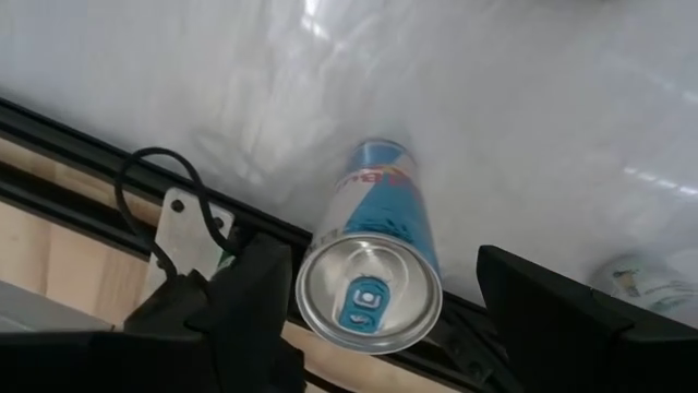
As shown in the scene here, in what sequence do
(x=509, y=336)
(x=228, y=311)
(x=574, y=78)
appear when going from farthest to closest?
(x=574, y=78) → (x=509, y=336) → (x=228, y=311)

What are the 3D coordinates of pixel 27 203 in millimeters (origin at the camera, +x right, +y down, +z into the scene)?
(-219, 3, 236)

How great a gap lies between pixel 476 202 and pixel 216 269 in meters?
0.19

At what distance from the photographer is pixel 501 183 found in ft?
0.83

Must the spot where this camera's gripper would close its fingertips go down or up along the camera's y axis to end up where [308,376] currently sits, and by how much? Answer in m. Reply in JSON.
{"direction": "down", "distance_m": 0.125}

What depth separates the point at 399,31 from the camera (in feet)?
0.72

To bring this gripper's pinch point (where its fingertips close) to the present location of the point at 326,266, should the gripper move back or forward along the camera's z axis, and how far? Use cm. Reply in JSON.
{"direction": "forward", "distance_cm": 3.1}

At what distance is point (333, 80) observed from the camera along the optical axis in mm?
232

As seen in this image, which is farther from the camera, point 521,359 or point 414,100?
point 414,100

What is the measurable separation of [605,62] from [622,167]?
0.07 meters

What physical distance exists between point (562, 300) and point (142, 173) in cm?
25.2

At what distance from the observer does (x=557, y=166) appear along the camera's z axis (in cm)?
24.7

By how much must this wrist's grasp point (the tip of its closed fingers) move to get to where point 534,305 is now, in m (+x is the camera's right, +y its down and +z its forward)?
(0.030, 0.004, -0.032)

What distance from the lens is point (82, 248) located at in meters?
0.26

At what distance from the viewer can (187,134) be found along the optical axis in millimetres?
247

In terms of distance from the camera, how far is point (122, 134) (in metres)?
0.25

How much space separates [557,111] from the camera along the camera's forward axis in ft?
0.77

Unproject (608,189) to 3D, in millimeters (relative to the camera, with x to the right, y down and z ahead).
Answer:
(184, -7, 252)

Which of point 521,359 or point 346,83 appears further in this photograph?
point 346,83

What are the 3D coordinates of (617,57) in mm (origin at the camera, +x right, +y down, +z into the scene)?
(169, -90, 222)

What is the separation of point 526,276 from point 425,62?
18.0cm

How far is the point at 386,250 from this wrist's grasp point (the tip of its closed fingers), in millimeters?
24

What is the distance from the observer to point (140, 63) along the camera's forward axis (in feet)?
0.76

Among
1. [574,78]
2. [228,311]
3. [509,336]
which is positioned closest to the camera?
[228,311]

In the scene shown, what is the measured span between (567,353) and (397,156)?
159mm

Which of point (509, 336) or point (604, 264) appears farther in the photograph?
point (604, 264)

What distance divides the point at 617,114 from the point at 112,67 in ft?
1.11
